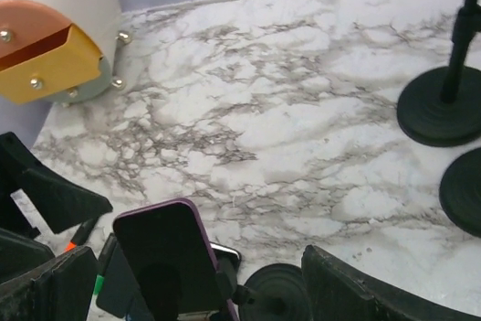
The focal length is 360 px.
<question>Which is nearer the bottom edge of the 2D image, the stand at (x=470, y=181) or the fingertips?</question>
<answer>The fingertips.</answer>
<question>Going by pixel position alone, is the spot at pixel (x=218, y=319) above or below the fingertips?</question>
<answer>Below.</answer>
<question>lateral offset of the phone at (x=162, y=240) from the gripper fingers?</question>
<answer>Left by 30 mm.</answer>
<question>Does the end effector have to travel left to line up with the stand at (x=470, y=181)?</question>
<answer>Nope.</answer>
